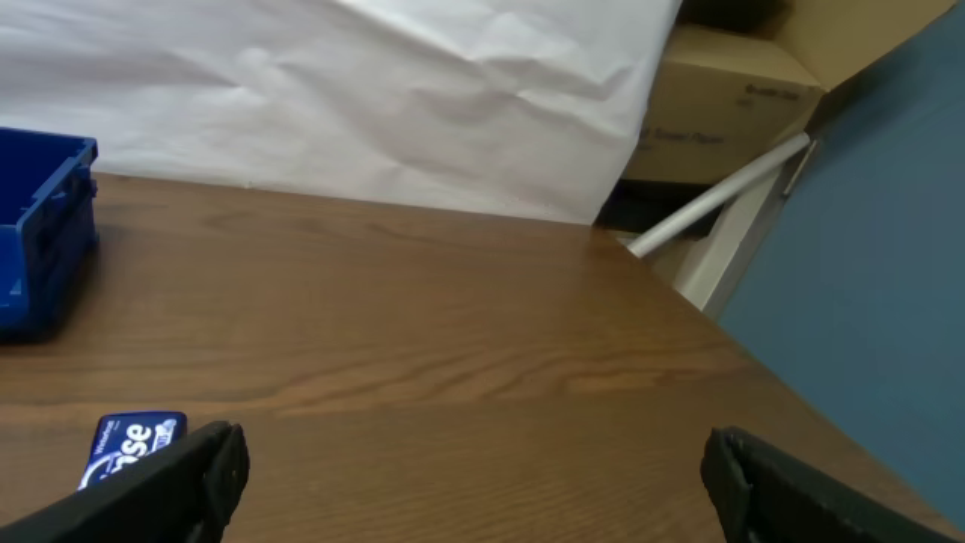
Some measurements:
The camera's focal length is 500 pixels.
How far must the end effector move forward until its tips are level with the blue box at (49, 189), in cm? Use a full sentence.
For the fingertips to be even with the blue box at (49, 189), the arm must advance 21.7 centimeters.

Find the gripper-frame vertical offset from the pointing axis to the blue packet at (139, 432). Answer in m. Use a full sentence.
The up/down move of the end effector in its own frame that lines it up with the blue packet at (139, 432) is 0.114 meters down.

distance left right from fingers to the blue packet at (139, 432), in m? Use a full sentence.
Seen from the wrist camera, the blue packet at (139, 432) is offset from the fingertips by 0.175 meters left.

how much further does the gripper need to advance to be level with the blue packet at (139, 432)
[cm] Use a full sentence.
The approach depth from the fingertips to the blue packet at (139, 432) is about 10.5 centimeters.

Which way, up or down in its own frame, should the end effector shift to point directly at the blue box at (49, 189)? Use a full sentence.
In the tool frame, pointing straight at the blue box at (49, 189) requires the gripper to move down.

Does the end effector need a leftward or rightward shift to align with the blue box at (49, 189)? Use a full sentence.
Relative to the end effector, the blue box at (49, 189) falls on the left.

